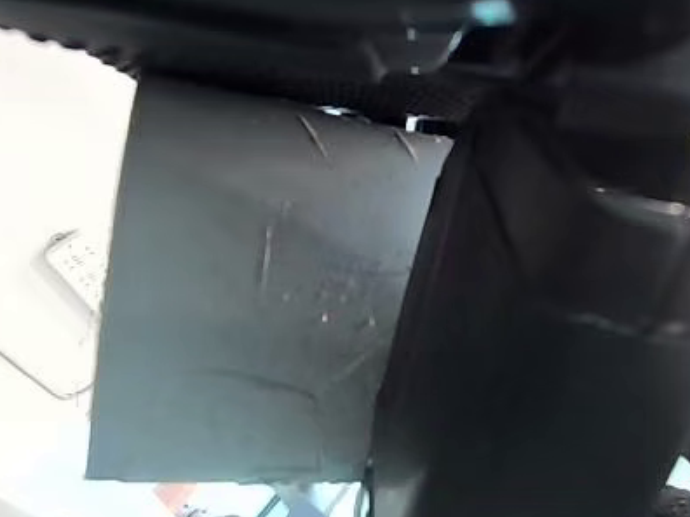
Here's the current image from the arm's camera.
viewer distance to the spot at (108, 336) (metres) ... 0.078
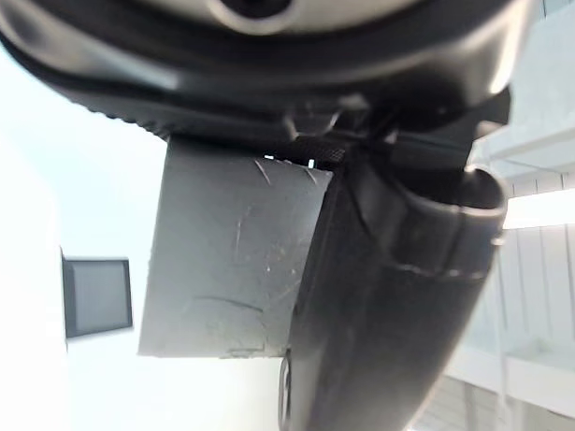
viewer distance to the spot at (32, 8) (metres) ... 0.042
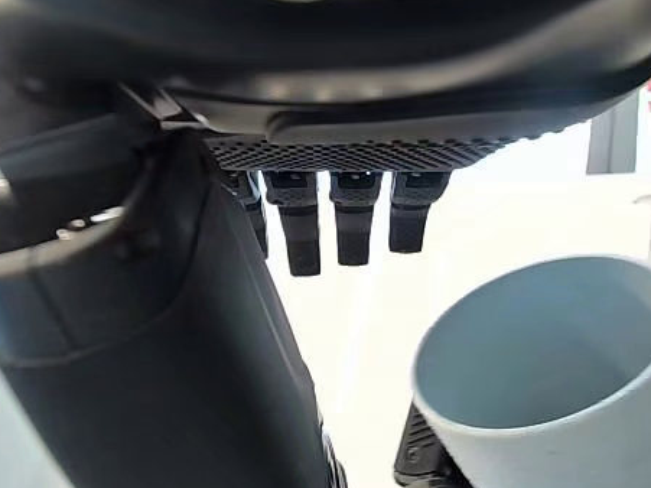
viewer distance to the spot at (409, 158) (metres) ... 0.090
